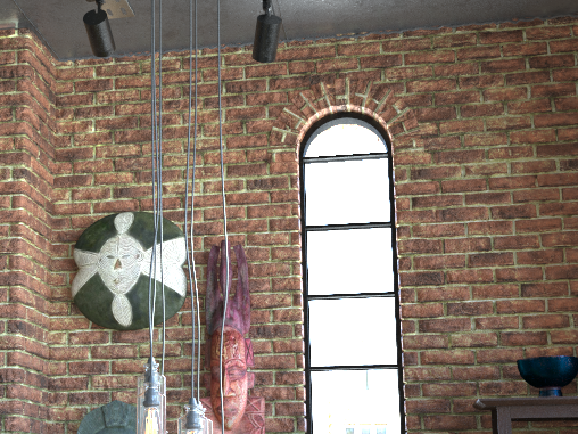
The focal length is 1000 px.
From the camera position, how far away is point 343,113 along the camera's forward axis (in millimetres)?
4557

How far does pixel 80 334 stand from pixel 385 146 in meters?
1.59

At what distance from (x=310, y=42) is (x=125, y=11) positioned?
85 cm

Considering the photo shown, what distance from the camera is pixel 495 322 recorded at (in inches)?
164

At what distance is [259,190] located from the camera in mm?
4427

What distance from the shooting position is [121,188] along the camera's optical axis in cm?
448

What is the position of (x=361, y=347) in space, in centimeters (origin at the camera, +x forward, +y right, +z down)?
(432, 31, 56)

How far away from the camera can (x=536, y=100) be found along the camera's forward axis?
14.4 ft

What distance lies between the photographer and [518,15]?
4463 millimetres

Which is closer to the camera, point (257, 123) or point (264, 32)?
point (264, 32)

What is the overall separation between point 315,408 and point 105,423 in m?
0.90

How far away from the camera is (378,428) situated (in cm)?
423

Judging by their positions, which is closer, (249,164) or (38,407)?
(38,407)

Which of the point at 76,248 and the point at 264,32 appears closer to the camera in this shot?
the point at 264,32

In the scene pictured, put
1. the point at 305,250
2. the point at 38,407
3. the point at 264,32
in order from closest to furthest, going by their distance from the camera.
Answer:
the point at 264,32 → the point at 38,407 → the point at 305,250

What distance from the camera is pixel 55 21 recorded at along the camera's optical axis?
429 centimetres

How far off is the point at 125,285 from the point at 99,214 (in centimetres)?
42

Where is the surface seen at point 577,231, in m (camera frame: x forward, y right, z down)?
(4.23, 1.17, 0.06)

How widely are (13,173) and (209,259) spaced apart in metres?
0.91

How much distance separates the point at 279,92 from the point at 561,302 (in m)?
1.50

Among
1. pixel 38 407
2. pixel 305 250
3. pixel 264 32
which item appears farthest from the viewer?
pixel 305 250

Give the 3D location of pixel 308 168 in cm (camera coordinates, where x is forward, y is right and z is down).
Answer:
(455, 8, -22)

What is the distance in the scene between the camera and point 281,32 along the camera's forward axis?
14.8 ft
